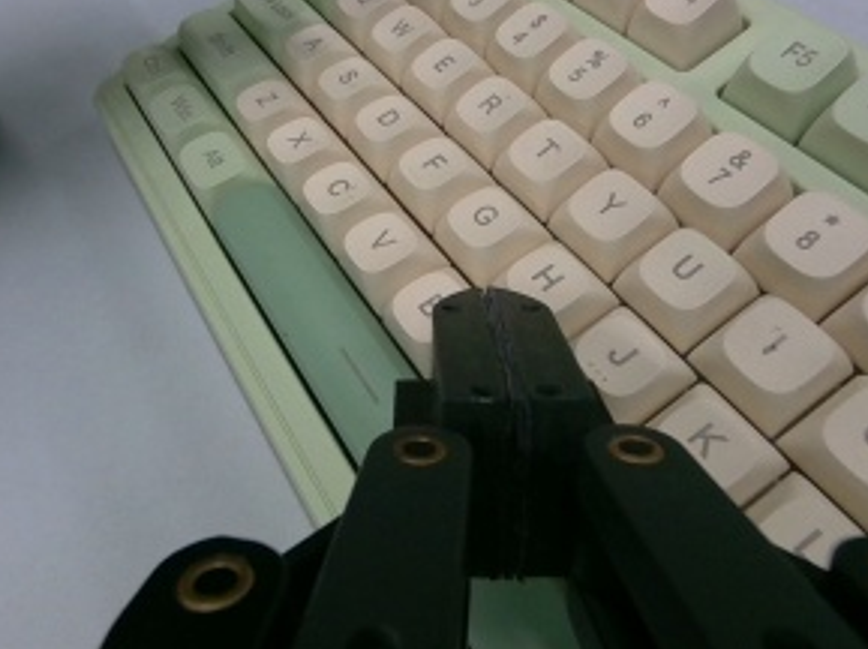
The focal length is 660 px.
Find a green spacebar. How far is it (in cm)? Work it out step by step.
Location: (343, 353)
Endpoints: (278, 335), (350, 286)
Span in the image = sqrt((350 - 278)^2 + (335 - 286)^2) = 87 px
True span: about 1.7 cm
Distance from the camera = focal length * true span / span in the image = 660 * 1.7 / 87 = 12.9 cm
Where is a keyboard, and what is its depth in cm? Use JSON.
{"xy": [542, 118], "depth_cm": 13.9}
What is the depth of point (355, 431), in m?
0.114
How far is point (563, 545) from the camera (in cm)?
7.3
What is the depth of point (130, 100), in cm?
18.4
